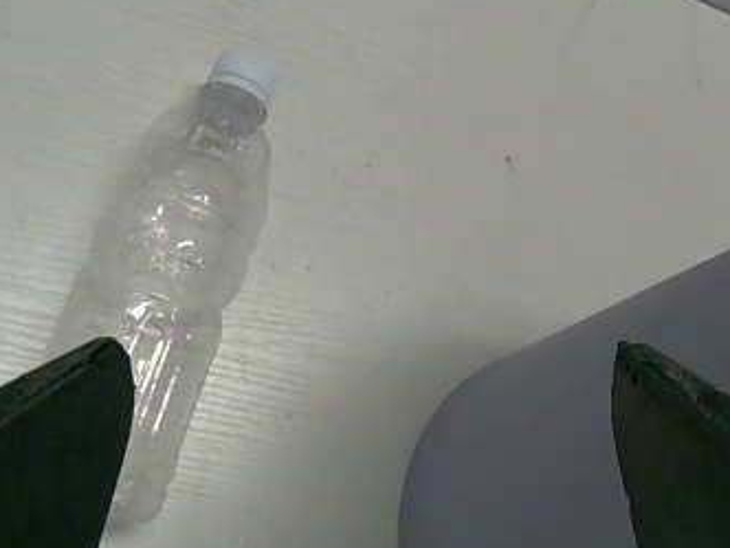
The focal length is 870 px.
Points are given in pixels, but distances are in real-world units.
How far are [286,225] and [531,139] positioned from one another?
16.2cm

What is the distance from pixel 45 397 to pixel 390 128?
367mm

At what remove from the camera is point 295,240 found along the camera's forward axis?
43.0cm

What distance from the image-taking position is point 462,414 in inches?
15.34

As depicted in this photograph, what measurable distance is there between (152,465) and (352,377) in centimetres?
11.7

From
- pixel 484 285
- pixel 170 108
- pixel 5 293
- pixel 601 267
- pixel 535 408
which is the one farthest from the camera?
pixel 601 267

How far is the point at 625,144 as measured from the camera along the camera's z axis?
529mm

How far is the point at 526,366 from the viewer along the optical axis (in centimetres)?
36.0

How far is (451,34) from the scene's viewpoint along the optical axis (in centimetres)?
49.8

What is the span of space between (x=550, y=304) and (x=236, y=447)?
192 millimetres

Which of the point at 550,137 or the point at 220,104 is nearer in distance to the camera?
the point at 220,104

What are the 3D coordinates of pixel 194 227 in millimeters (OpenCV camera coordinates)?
(-72, -20, 369)

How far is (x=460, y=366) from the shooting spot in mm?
447

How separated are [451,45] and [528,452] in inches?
10.65

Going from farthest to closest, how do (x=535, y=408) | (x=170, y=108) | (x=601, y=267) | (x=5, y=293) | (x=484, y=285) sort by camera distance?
(x=601, y=267) > (x=484, y=285) > (x=170, y=108) > (x=5, y=293) > (x=535, y=408)

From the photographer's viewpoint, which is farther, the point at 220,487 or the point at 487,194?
the point at 487,194

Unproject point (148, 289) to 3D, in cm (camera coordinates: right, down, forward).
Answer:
(-8.8, 0.6, 35.7)

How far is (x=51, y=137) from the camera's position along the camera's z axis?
39.7 centimetres

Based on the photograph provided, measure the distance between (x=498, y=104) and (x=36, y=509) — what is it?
0.424 meters

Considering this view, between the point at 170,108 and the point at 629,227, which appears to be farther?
the point at 629,227

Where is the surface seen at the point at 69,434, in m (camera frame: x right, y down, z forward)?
(-0.042, 0.023, 0.124)

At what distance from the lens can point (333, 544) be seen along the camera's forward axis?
1.309 feet

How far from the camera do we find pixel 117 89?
0.415 metres
